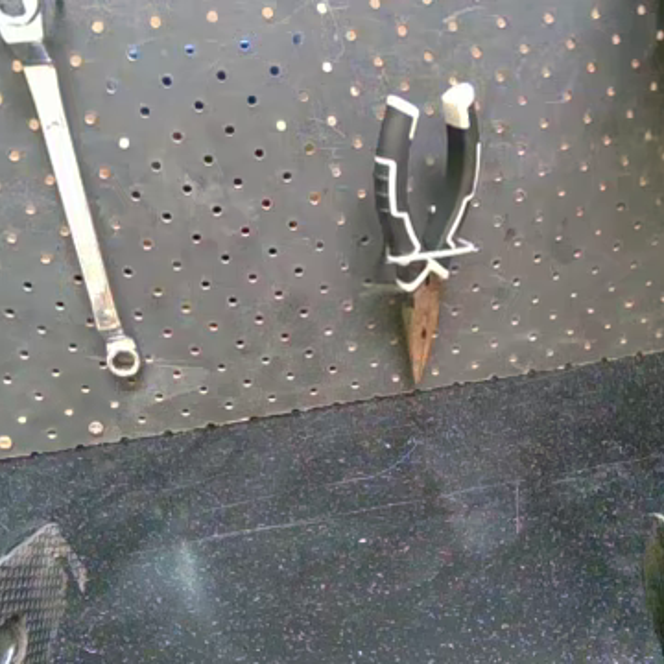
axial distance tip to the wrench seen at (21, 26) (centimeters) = 20
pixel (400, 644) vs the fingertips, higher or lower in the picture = lower
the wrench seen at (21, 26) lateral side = left
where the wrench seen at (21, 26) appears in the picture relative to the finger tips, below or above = above
